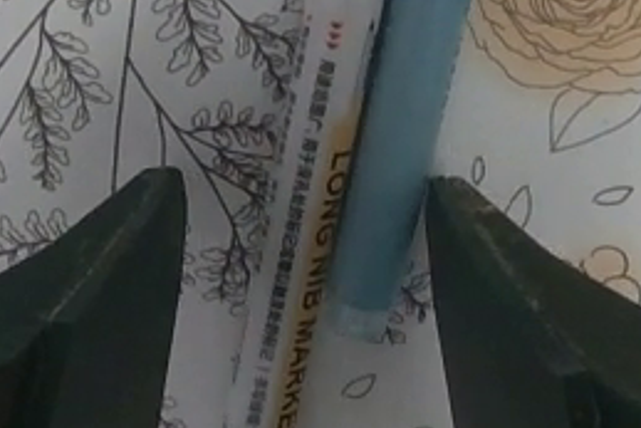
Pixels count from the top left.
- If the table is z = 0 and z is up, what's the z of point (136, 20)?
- approximately 0.000 meters
